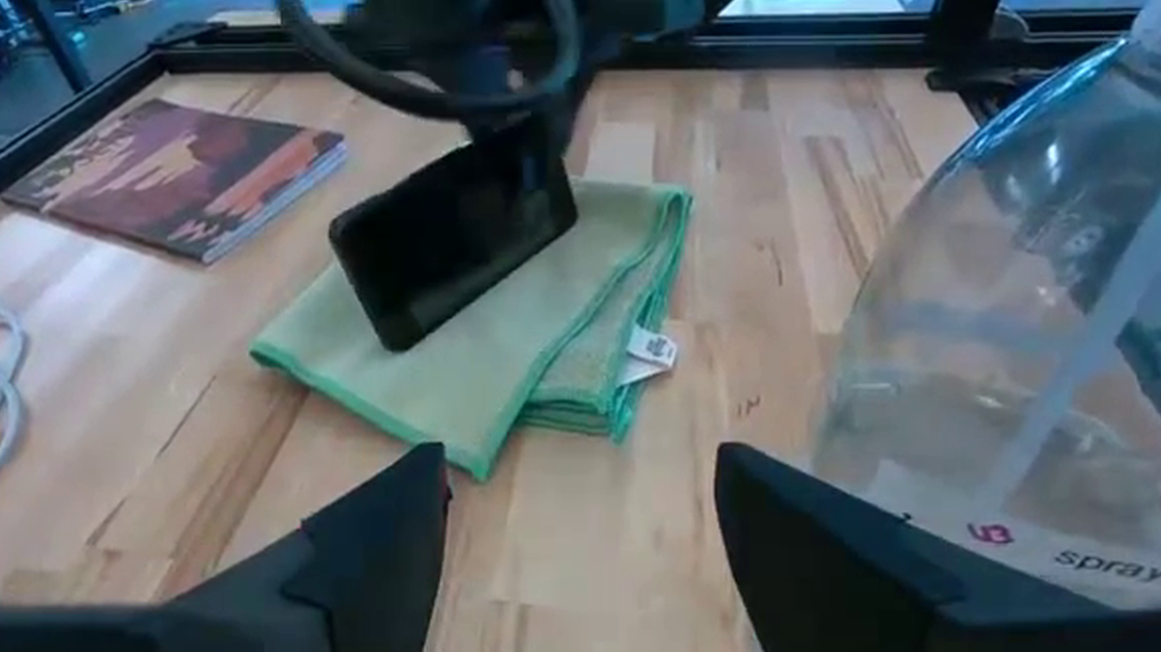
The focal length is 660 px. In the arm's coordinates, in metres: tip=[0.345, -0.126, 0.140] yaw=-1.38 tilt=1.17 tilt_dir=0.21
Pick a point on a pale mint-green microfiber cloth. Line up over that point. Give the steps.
Pale mint-green microfiber cloth: pixel (481, 350)
Where the gripper would land: below the picture
Gap right in the picture ≈ -0.039 m
Gap up in the picture ≈ 0.182 m
Picture right, in the arm's axes = (cos(yaw), sin(yaw)) = (cos(-1.38), sin(-1.38)) = (0.190, -0.982)
Picture up, in the arm's axes = (-sin(yaw), cos(yaw)) = (0.982, 0.190)
Move = gap right · picture right + gap up · picture up = -0.039 · (0.190, -0.982) + 0.182 · (0.982, 0.190) = (0.171, 0.073) m
New position = tip + move = (0.345, -0.126) + (0.171, 0.073) = (0.516, -0.053) m
Length of the move = √(0.171² + 0.073²) = 0.186 m
Already lined up (within 0.02 m)? 0.186 ≥ 0.02, so no
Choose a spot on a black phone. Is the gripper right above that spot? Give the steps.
Black phone: pixel (453, 237)
Where the gripper would land: below the picture
Gap right in the picture ≈ -0.052 m
Gap up in the picture ≈ 0.221 m
Picture right, in the arm's axes = (cos(yaw), sin(yaw)) = (cos(-1.38), sin(-1.38)) = (0.190, -0.982)
Picture up, in the arm's axes = (-sin(yaw), cos(yaw)) = (0.982, 0.190)
Move = gap right · picture right + gap up · picture up = -0.052 · (0.190, -0.982) + 0.221 · (0.982, 0.190) = (0.207, 0.093) m
New position = tip + move = (0.345, -0.126) + (0.207, 0.093) = (0.552, -0.033) m
Length of the move = √(0.207² + 0.093²) = 0.227 m
Lined up (within 0.02 m)? 0.227 ≥ 0.02, so no
